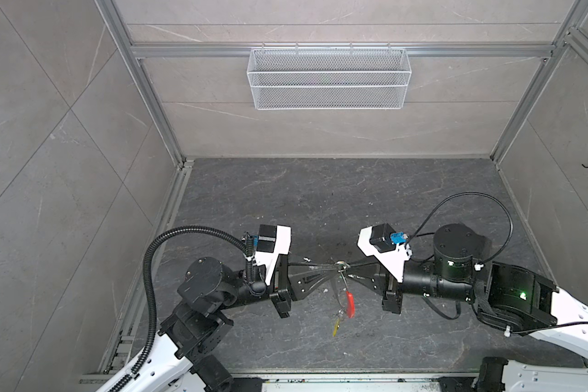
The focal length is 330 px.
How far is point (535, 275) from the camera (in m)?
0.453
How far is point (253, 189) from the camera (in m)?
1.145
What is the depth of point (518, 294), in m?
0.434
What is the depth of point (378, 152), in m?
1.257
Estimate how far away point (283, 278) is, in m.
0.506
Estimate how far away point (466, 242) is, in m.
0.429
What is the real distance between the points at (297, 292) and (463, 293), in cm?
24.8
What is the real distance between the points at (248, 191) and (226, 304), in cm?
66.9
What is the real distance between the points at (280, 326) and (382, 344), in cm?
25.9
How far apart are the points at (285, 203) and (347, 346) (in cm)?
47.7
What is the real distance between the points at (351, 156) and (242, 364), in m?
0.757
